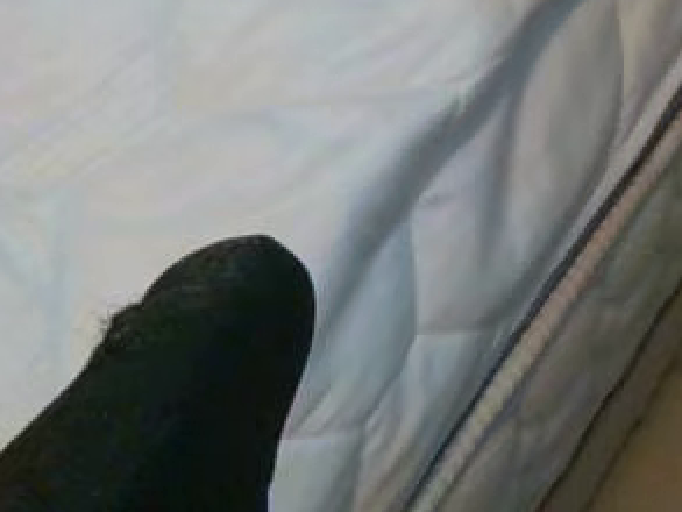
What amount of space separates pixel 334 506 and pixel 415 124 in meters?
0.119

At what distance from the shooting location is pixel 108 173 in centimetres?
30.3

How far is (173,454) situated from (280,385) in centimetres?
2.6

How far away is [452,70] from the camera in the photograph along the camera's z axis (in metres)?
0.308

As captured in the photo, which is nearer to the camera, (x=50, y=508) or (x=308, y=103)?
(x=50, y=508)

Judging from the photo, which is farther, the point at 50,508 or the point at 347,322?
the point at 347,322

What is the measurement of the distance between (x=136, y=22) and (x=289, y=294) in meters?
0.251

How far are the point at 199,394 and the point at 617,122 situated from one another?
0.312m

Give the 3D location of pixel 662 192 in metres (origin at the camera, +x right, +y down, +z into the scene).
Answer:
(0.143, -0.028, 0.410)

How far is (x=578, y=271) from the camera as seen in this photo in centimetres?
36.6

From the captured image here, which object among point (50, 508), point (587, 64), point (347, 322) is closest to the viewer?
point (50, 508)

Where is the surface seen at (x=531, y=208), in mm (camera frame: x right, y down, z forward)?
(66, -16, 325)

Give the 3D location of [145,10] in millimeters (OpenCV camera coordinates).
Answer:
(-65, -82, 330)

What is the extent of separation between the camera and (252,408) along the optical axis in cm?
8.4

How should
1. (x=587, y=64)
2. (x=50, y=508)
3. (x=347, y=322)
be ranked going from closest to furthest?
(x=50, y=508)
(x=347, y=322)
(x=587, y=64)

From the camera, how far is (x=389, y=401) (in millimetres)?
297

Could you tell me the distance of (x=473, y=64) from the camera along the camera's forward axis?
0.309 m

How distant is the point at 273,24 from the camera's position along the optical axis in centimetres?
32.0

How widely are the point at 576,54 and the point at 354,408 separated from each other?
151 mm

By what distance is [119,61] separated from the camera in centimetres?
32.2

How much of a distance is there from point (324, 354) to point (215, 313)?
0.200m

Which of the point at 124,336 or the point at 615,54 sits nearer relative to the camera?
the point at 124,336

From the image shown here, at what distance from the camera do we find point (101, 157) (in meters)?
0.306
